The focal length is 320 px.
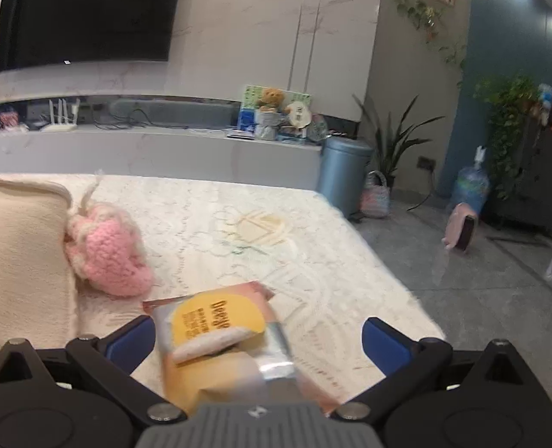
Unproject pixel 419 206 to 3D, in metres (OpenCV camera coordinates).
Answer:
(0.977, -0.129, 2.031)

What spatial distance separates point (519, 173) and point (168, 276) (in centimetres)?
245.9

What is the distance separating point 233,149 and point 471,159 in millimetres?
1722

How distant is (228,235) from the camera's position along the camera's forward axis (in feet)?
1.04

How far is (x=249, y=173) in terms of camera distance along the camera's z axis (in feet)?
5.16

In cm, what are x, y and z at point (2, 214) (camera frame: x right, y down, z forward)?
(-17.4, -0.9, 15.0)

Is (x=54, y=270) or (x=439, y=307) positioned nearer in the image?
(x=54, y=270)

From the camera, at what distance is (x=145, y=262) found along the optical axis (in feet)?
0.67

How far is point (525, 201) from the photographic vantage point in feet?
6.30

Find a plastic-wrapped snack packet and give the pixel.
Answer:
(218, 331)

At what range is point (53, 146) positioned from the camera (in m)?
1.31

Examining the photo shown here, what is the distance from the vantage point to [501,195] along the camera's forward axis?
1919 mm

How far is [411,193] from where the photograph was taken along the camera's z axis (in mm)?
2075

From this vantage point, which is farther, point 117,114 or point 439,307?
point 117,114

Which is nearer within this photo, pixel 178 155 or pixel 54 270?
pixel 54 270

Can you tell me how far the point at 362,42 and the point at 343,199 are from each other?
0.96m

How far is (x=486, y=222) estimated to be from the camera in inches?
81.79

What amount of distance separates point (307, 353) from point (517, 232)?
2699 millimetres
